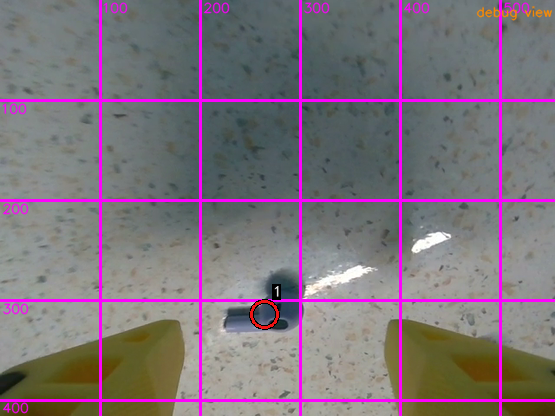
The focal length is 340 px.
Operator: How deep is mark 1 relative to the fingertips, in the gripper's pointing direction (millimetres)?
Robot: ~20 millimeters.
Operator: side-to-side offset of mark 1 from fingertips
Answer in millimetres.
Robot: Left: 6 millimeters.
